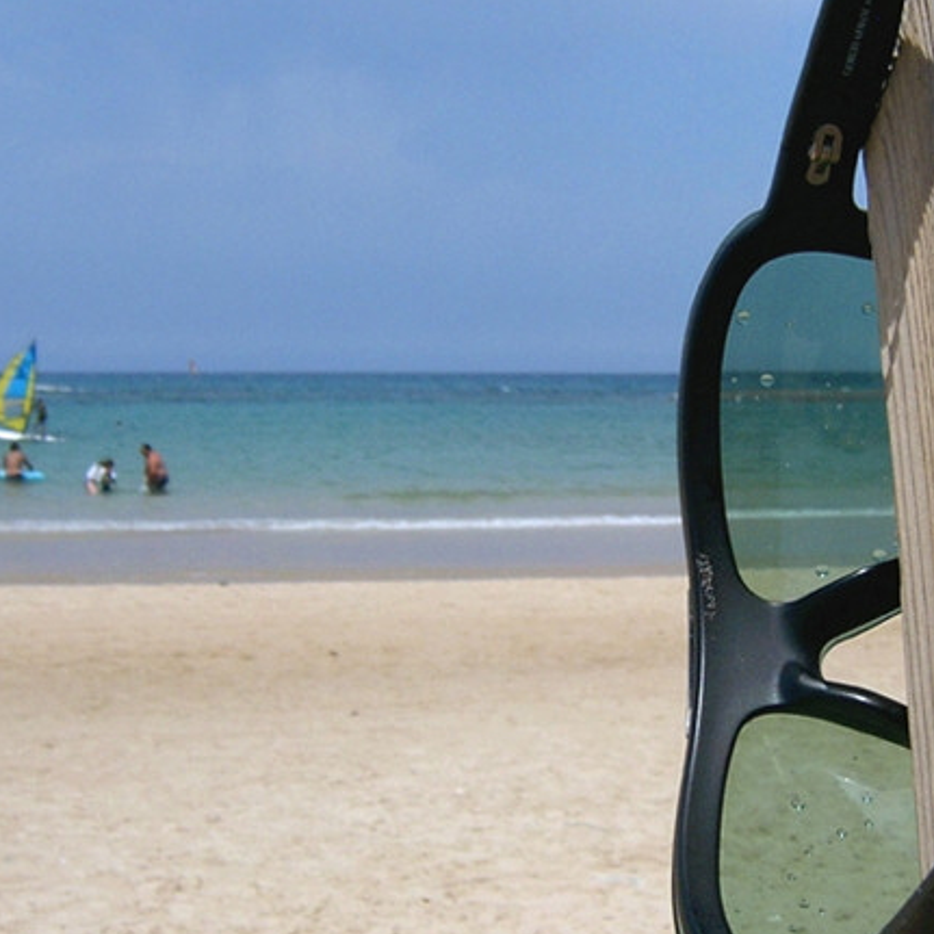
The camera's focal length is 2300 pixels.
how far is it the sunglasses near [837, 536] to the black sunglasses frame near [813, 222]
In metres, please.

~0.059 metres.

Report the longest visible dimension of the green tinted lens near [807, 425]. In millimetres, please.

~57 millimetres.

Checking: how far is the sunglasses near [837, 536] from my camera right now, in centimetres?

~39.2 centimetres.

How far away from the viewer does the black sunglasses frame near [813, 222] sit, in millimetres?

~366 millimetres.

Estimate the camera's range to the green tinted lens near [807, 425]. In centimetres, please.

~39.0 centimetres.

